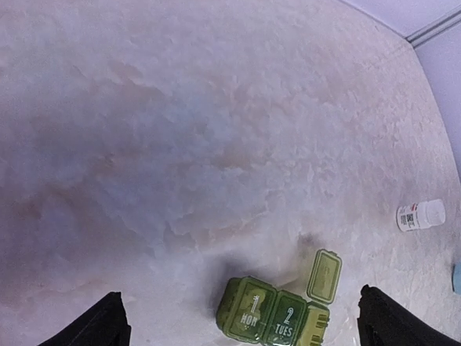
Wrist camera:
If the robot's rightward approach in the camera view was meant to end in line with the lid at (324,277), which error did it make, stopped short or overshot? stopped short
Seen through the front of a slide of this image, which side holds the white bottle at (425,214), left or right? right
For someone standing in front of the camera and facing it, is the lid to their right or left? left
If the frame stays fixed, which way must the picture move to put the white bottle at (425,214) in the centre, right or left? left
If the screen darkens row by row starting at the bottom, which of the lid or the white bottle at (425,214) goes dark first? the lid
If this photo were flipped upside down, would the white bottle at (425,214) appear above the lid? no
